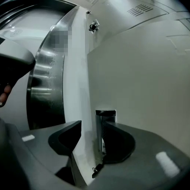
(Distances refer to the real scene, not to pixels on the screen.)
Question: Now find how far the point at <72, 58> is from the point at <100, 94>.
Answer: Roughly 15.1 centimeters

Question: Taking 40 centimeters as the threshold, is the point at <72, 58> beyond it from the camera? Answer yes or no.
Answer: No

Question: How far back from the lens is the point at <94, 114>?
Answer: Roughly 17.0 centimeters

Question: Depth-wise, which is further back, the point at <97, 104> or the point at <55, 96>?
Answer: The point at <97, 104>

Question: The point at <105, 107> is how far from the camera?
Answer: Roughly 14.6 centimeters

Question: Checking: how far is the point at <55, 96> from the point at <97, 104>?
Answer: Roughly 11.3 centimeters

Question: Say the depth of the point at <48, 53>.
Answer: Roughly 10.4 centimeters

